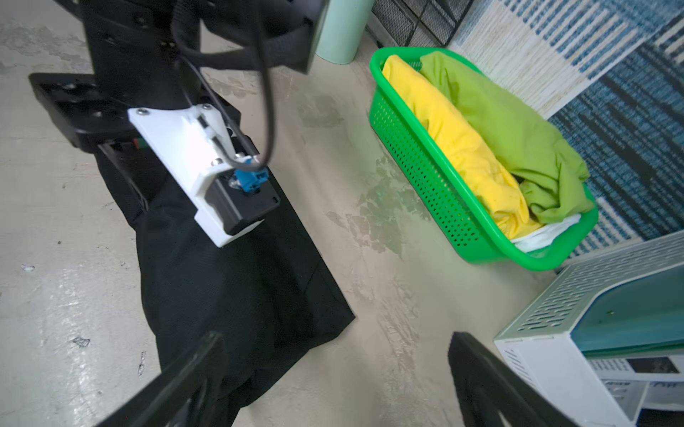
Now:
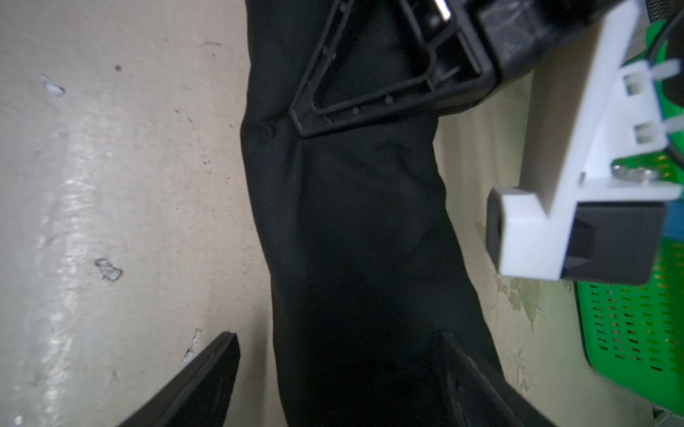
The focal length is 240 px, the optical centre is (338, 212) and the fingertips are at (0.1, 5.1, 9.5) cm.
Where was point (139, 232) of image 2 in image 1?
[93, 316]
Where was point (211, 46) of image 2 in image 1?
[108, 205]
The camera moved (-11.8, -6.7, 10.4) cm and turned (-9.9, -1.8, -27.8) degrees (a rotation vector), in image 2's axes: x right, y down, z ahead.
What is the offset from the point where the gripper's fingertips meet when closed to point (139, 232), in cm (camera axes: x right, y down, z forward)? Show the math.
In image 1: (93, 316)
Lens distortion: small, but non-square pixels can throw off triangulation
Estimated depth ≈ 11.4 cm
Right of the camera = (x - centre x) * depth / focal length = (139 - 338) * 11.4 / 240 = -9.5 cm
Down from the camera = (y - centre y) * depth / focal length = (232 - 212) * 11.4 / 240 = 0.9 cm
From the fingertips = (right, down, depth) - fingertips = (-9.5, 0.9, 11.4) - (0.1, 5.1, 9.5) = (-9.6, -4.2, 1.9) cm
Is that point where the fingertips would close? no
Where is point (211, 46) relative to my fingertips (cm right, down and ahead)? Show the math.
In image 1: (108, 205)
Lens distortion: small
With the camera's turn undone = (108, 205) rotated by (9.9, 1.8, 27.8) degrees = (149, 56)
Parallax in x = 149 - 211 = -62 px
Pixels from centre = 149 - 338 = -189 px
Depth = (focal length * move right - pixels from centre * move ahead) / parallax = (240 * (-11.8) - (-189) * 10.4) / (-62) = (-2832 - (-1965.6)) / (-62) = -866.4 / (-62) = 14.0 cm
Right of the camera ≈ -7.5 cm
Down from the camera ≈ -9.1 cm
From the fingertips = (right, down, depth) - fingertips = (-7.5, -9.1, 14.0) - (0.1, 5.1, 9.5) = (-7.6, -14.2, 4.5) cm
Is that point where the fingertips would close? no
